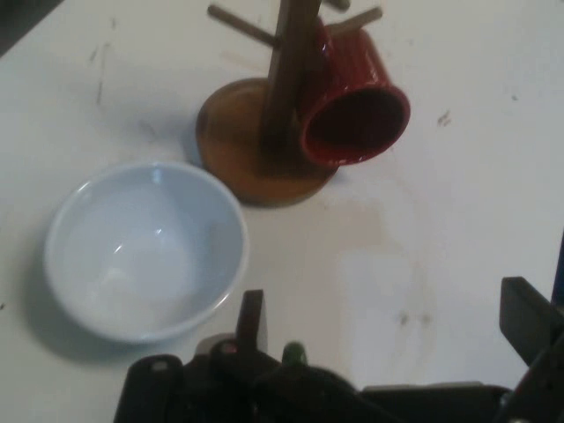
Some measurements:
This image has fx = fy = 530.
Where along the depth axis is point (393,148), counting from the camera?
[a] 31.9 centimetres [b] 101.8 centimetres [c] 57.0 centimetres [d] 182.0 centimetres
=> [c]
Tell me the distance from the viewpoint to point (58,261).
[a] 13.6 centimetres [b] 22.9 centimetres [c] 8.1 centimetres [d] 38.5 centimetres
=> [d]
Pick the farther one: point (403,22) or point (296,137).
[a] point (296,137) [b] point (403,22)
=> [b]
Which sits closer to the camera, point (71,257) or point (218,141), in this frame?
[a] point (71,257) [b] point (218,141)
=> [a]
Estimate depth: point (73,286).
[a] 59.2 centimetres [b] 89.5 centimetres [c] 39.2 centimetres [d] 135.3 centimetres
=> [c]
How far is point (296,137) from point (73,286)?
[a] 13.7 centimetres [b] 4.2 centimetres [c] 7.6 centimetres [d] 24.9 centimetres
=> [d]
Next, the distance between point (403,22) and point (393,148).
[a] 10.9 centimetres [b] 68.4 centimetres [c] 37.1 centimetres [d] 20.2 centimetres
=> [d]
